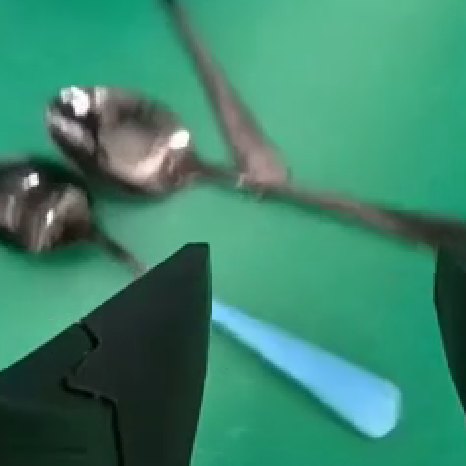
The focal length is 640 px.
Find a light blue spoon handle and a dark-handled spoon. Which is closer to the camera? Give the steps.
Light blue spoon handle: at (358, 394), depth ≈ 20.6 cm
Dark-handled spoon: at (116, 132), depth ≈ 22.8 cm
Comparison: 20.6 < 22.8
Closer to the camera: light blue spoon handle
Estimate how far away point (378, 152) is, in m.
0.25
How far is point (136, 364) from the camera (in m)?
0.07
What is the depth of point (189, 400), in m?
0.09
